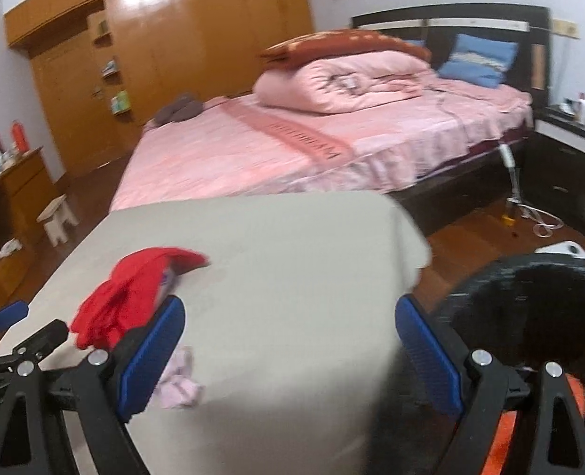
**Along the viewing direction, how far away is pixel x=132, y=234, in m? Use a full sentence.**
The distance from the camera to pixel x=132, y=234 is 0.460 m.

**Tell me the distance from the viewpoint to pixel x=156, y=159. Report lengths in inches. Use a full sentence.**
The camera sees pixel x=156, y=159 at a depth of 39.5 in.

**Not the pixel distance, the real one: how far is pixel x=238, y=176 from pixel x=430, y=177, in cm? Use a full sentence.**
The distance separating pixel x=238, y=176 and pixel x=430, y=177 is roughly 67.4 cm.

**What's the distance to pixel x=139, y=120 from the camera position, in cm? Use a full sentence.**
Pixel x=139, y=120 is at a depth of 268.2 cm.

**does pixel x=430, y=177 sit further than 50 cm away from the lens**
yes

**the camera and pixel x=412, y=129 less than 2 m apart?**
yes

